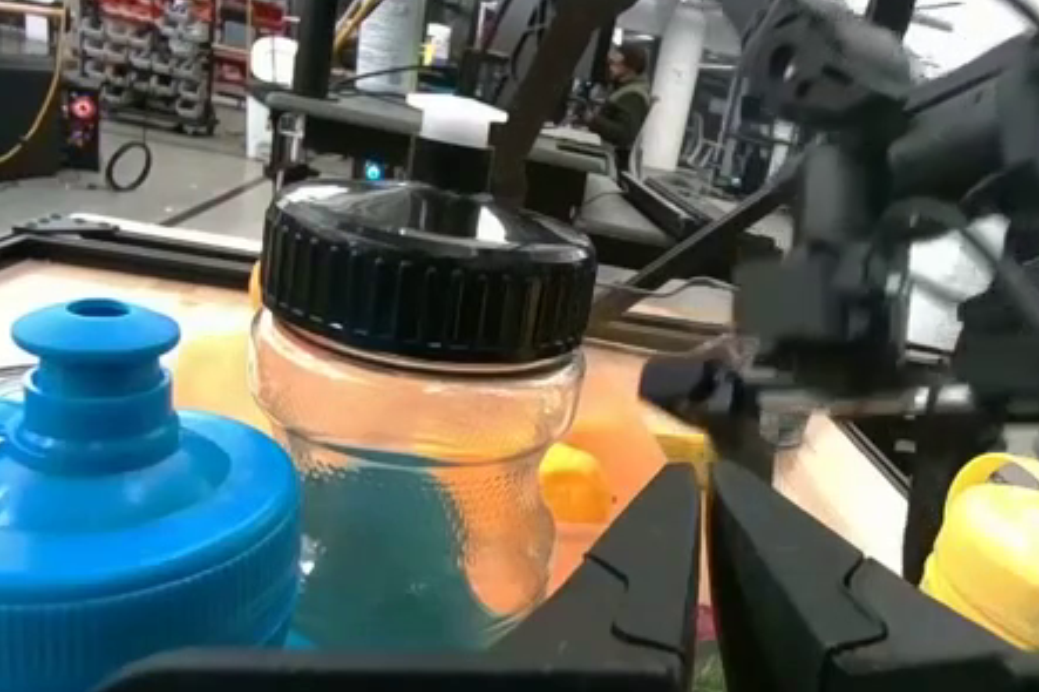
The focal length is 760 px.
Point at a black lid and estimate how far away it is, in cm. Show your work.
Location: (411, 270)
Edge pixels: (263, 246), (590, 298)
Size in the image = √((590 − 263)² + (298 − 246)²) = 331 px
Actual size ≈ 6.2 cm
Distance = focal length × actual size / size in the image = 760 × 6.2 / 331 = 14.2 cm
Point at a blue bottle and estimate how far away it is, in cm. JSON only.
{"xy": [90, 550], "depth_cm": 8.6}
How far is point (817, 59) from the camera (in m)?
0.350
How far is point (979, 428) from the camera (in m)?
0.300
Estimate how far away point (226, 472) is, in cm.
10.3
